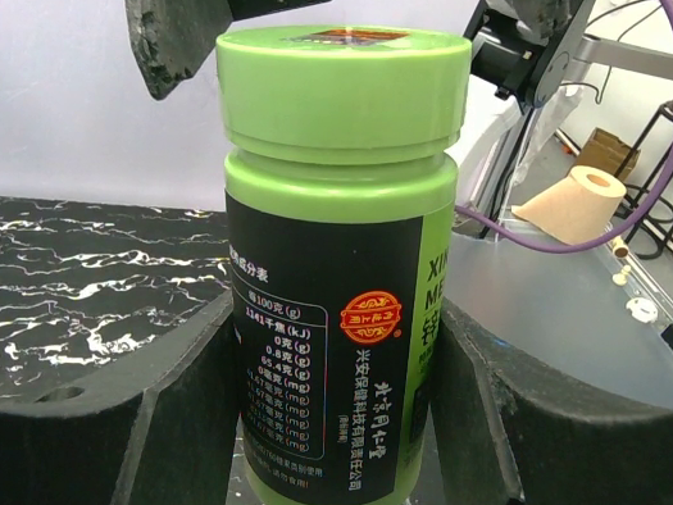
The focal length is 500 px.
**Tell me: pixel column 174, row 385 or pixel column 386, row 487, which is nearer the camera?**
Pixel column 174, row 385.

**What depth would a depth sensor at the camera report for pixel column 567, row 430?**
About 6.1 centimetres.

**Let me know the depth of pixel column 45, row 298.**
About 57.2 centimetres.

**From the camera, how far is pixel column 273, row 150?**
About 8.5 centimetres.

